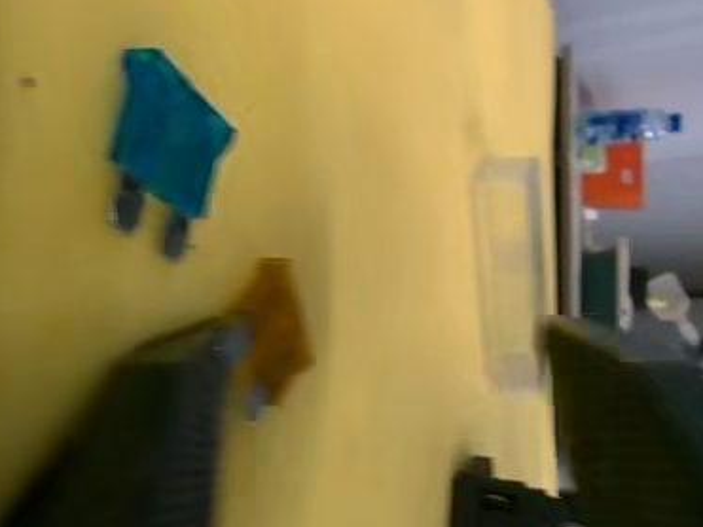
Which is nearer to the camera, would you say: pixel (35, 287) or the orange fuse located at (273, 330)?
pixel (35, 287)
Find out if the teal fuse located at (169, 139) is farther than 5 centimeters from the camera
Reply YES or NO.
YES
Estimate the distance between the camera and pixel (357, 391). (in cm)
15.3 centimeters
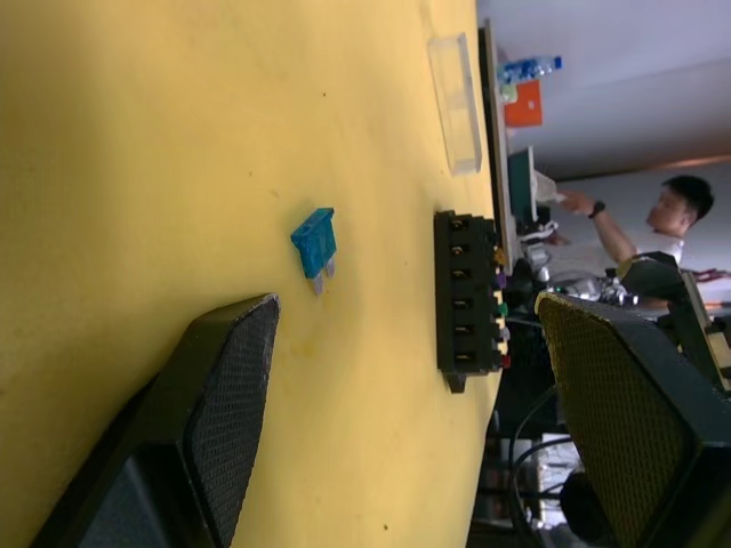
Which is nearer to the camera, would you say: pixel (40, 64) or pixel (493, 297)?
pixel (40, 64)
Find out if pixel (159, 43) is farther than 4 centimeters from the camera
Reply YES or NO.
YES
Estimate the distance between the camera and pixel (142, 242). (in cm)
7.3 centimeters
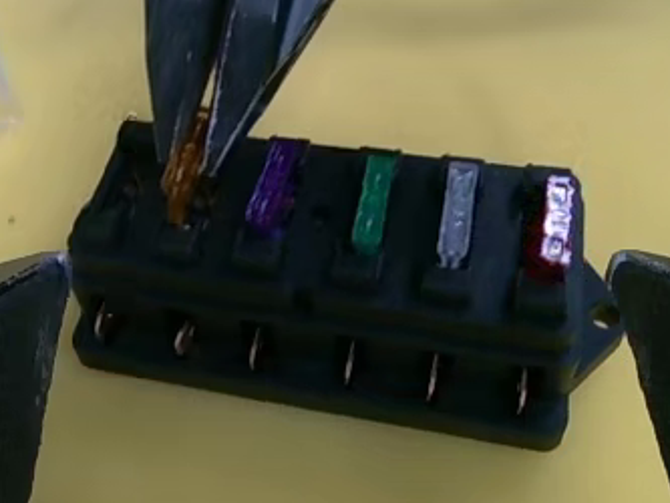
Find out if pixel (155, 234) is farther than 21 centimeters from the camera
Reply YES or NO.
NO
Estimate the distance between the camera and pixel (341, 401). (in cm)
15.3 centimeters
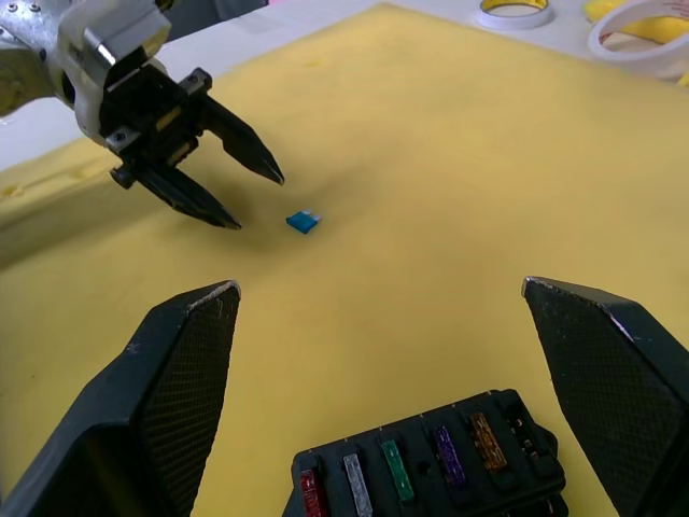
Find out if pixel (159, 117) is farther than 43 centimeters from the camera
Reply YES or NO.
NO
Estimate the distance between the camera and the fuse box located at (431, 475). (in cm)
14.4 centimeters
